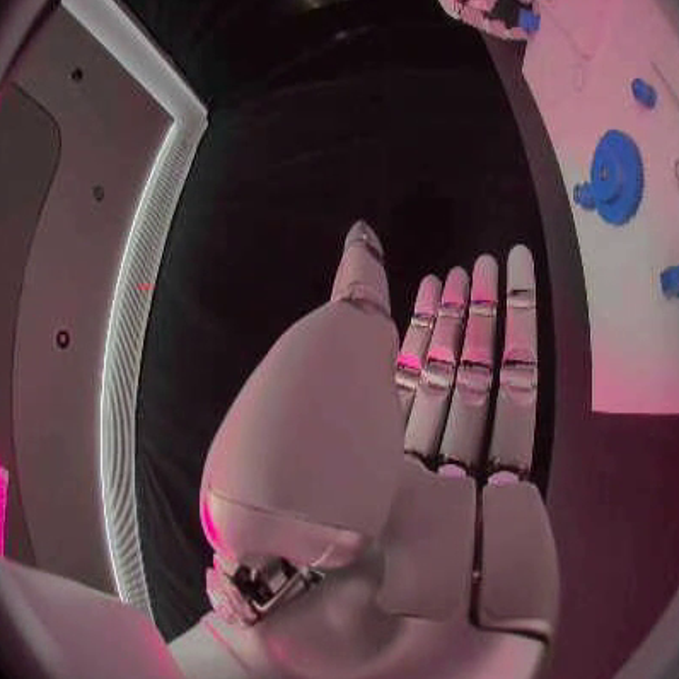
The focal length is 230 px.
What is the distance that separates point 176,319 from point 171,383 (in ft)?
0.70

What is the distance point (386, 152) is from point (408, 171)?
11.0cm

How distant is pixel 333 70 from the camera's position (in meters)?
0.86

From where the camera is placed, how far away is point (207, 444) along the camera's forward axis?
696 millimetres

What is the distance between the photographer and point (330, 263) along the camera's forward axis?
656 millimetres

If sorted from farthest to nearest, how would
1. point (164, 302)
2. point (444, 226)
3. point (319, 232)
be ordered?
point (164, 302)
point (319, 232)
point (444, 226)

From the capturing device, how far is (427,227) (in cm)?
56.6

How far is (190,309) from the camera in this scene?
833mm

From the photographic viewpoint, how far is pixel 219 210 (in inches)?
35.21

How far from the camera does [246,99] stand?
1.08 meters

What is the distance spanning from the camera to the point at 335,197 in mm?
696

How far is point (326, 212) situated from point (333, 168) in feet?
0.52

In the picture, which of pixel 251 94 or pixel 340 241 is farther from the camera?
pixel 251 94

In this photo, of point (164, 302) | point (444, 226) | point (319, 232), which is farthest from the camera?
point (164, 302)

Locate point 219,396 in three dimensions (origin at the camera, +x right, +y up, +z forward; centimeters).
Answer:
(-40.0, -15.6, 70.8)

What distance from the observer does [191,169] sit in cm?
111.2

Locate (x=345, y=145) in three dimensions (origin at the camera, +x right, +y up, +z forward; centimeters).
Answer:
(1.5, 56.6, 72.7)

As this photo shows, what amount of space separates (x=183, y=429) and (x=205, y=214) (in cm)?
76.4

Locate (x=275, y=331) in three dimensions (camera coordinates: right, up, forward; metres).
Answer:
(-0.191, 0.017, 0.677)

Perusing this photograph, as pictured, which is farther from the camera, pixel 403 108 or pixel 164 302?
pixel 164 302

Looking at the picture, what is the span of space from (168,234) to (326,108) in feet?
3.27

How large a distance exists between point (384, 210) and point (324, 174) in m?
0.27

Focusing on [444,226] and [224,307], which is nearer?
[444,226]
